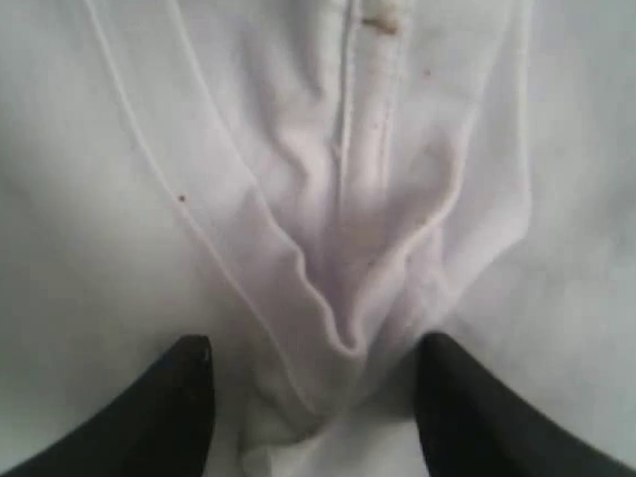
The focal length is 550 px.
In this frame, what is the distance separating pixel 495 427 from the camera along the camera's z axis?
8.2cm

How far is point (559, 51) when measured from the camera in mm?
101

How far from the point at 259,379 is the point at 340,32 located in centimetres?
7.5

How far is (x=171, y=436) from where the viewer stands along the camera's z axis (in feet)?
0.293

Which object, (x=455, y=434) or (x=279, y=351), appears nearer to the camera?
(x=455, y=434)

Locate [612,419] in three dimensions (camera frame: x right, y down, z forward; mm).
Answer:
(57, 35, 110)

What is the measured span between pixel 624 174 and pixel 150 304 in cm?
9.9

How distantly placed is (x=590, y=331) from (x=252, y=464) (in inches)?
2.98

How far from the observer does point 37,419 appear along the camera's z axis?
0.418 ft

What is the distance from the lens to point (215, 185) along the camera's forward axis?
0.382 feet

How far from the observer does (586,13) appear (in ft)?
0.322

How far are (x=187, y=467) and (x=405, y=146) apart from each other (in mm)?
73

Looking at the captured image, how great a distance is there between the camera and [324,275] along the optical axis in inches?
4.54

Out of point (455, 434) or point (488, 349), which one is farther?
point (488, 349)

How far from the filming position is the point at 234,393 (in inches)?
4.85

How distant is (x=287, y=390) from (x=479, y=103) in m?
0.071

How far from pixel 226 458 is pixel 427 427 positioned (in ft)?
0.152

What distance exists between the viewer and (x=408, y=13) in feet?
0.349

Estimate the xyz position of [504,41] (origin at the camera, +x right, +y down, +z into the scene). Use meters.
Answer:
(0.035, -0.037, 0.104)

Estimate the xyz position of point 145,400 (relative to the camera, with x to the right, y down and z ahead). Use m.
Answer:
(-0.027, 0.026, 0.088)
